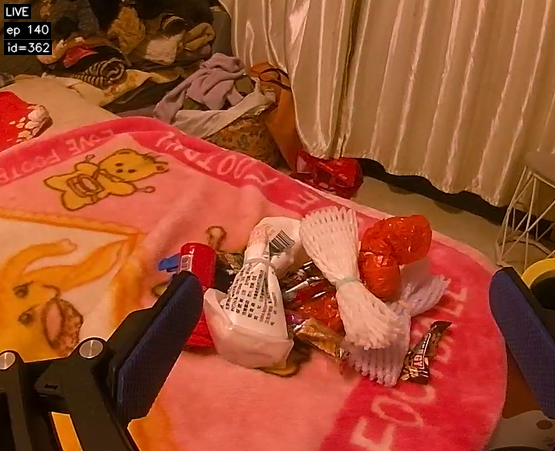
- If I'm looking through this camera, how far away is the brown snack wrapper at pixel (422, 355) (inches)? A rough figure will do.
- about 11 inches
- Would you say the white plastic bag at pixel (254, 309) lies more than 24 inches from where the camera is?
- nope
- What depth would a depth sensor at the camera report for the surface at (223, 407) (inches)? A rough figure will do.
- about 10 inches
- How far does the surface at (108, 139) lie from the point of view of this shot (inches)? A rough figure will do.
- about 27 inches
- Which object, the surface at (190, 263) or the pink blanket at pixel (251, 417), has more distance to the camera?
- the surface at (190, 263)
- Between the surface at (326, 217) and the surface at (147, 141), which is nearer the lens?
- the surface at (326, 217)
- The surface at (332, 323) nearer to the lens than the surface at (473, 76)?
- yep
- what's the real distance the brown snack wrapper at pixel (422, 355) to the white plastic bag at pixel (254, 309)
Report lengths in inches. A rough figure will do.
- about 6 inches
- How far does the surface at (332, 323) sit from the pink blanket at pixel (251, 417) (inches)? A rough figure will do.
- about 4 inches
